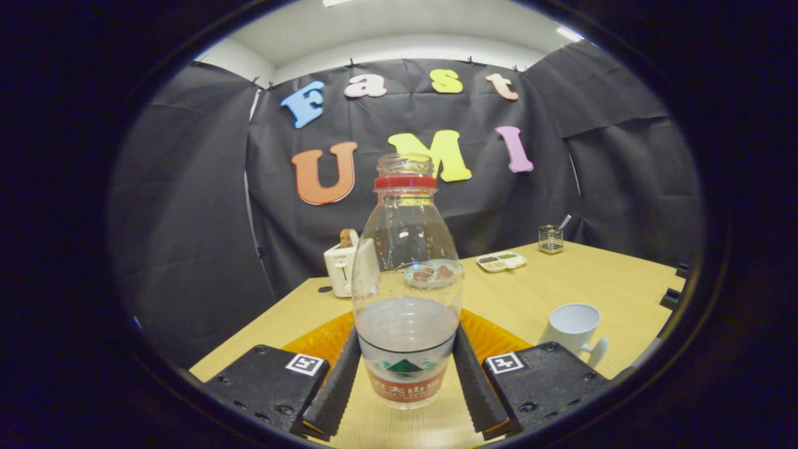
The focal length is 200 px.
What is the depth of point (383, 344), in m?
0.090
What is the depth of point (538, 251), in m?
0.659
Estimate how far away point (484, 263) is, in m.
0.632
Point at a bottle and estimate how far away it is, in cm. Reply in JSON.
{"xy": [406, 265], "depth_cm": 9.2}
